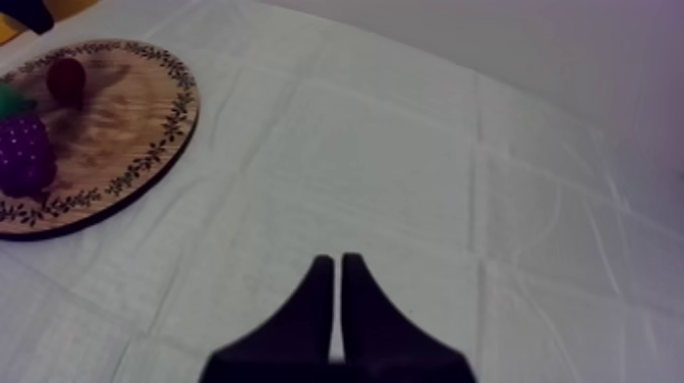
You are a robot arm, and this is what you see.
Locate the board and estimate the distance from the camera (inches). [122, 123], 13.9 inches
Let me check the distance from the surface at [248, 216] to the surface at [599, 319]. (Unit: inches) Roughly 13.9 inches.
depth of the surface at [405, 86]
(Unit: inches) Roughly 20.1 inches.
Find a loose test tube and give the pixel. Loose test tube not visible.
